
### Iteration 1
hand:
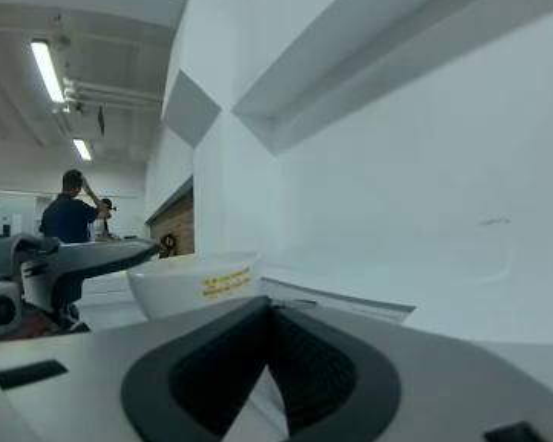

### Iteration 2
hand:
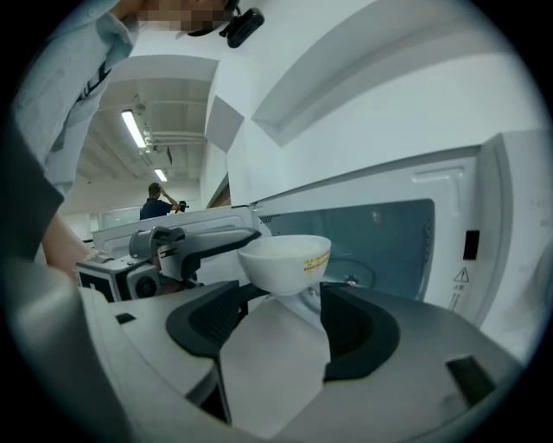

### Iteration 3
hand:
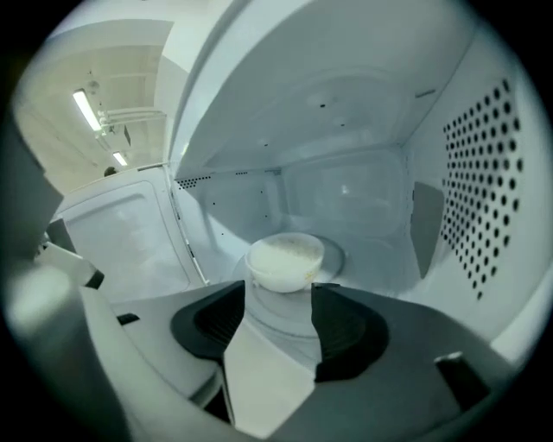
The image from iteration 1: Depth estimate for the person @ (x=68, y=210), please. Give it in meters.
1.330 metres, roughly.
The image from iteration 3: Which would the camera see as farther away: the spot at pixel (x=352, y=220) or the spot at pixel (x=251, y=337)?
The spot at pixel (x=352, y=220).
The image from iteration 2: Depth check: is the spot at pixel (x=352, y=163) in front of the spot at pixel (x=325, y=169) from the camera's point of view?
yes
